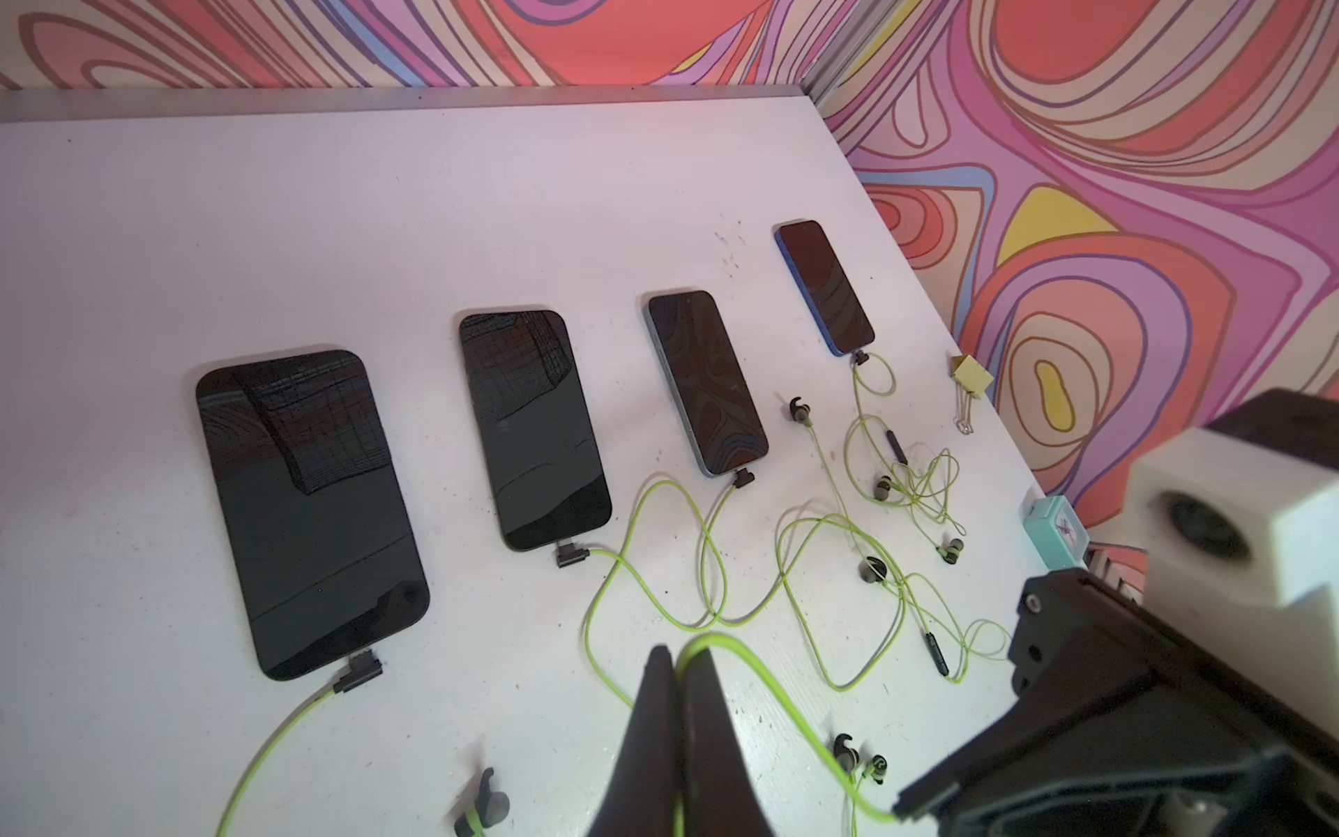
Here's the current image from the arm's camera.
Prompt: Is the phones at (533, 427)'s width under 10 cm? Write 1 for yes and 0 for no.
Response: 1

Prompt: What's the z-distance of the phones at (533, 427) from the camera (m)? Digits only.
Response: 0.305

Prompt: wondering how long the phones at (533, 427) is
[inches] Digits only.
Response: 5.8

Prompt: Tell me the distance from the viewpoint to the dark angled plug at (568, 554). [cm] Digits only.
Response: 29.1

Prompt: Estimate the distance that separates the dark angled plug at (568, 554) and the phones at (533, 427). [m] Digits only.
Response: 0.080

